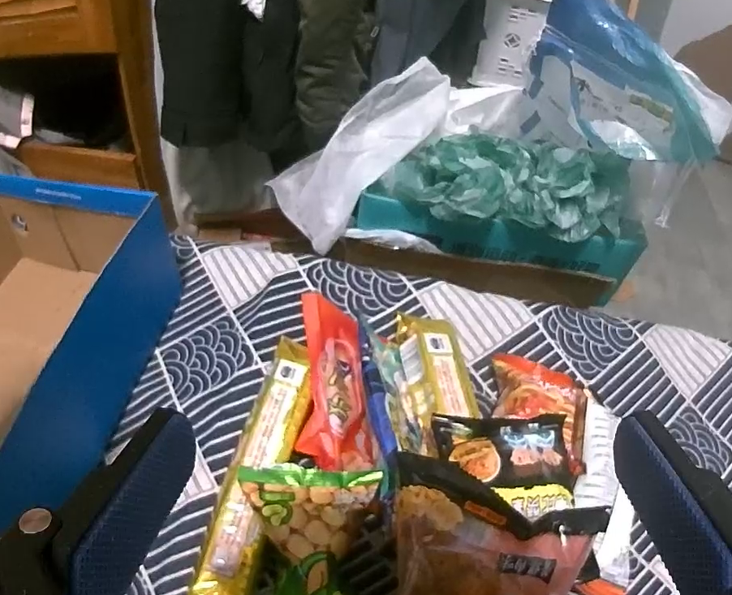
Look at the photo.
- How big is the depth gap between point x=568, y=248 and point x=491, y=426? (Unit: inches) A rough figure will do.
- approx. 10 inches
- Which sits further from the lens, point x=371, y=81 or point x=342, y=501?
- point x=371, y=81
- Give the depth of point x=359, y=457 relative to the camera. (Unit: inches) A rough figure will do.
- approx. 12 inches
